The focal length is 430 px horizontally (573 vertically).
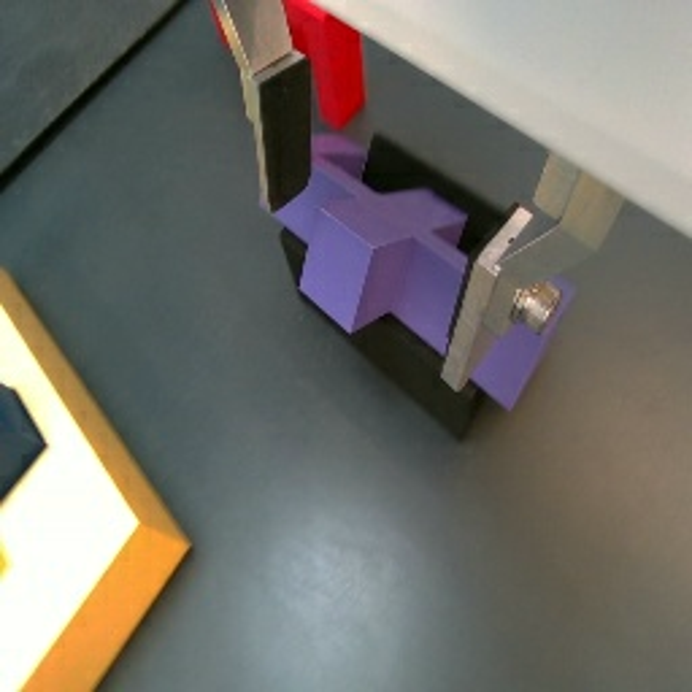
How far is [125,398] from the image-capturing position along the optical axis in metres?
0.268

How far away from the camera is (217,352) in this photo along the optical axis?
10.58 inches

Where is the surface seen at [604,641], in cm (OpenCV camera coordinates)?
(11.8, 9.7, 18.6)

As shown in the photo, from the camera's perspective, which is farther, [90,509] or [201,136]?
[201,136]

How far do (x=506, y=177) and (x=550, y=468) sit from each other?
14.9 centimetres

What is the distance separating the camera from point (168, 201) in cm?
32.3

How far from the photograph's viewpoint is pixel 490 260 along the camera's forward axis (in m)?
0.109

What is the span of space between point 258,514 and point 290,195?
0.421ft

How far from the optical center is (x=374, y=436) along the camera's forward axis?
234 mm

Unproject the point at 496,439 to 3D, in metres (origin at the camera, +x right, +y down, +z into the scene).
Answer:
(0.084, 0.036, 0.224)

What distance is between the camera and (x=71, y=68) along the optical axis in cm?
36.9

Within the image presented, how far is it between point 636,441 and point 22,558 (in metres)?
0.292

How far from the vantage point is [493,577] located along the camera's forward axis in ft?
0.660

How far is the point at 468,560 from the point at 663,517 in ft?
0.303

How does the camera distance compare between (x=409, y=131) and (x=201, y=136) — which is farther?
(x=201, y=136)

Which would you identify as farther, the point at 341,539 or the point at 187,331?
the point at 187,331

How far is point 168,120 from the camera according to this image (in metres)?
0.357

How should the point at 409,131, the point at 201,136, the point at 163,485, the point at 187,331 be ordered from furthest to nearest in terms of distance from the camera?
the point at 201,136
the point at 409,131
the point at 187,331
the point at 163,485

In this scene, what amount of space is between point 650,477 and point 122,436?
290 millimetres

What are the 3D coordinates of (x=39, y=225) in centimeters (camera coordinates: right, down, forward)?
(-24.0, -7.4, 33.7)

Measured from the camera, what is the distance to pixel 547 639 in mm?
189

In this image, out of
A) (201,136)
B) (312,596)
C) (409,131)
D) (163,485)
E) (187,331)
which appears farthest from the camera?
(201,136)

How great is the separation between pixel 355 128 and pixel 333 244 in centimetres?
17.5
